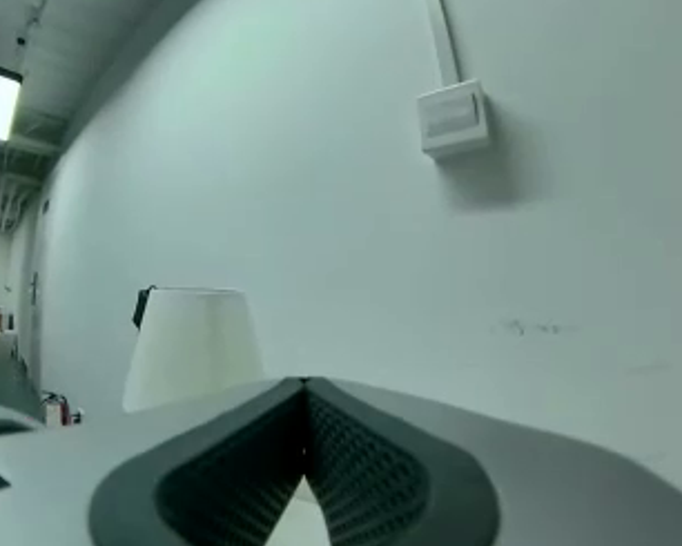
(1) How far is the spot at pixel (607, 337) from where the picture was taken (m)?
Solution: 0.327 m
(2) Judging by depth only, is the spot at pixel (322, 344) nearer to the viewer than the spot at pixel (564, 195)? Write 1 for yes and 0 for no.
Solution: 0
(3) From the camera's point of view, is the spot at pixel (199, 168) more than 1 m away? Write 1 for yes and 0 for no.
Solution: 0
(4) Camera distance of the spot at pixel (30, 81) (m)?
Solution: 1.631 m
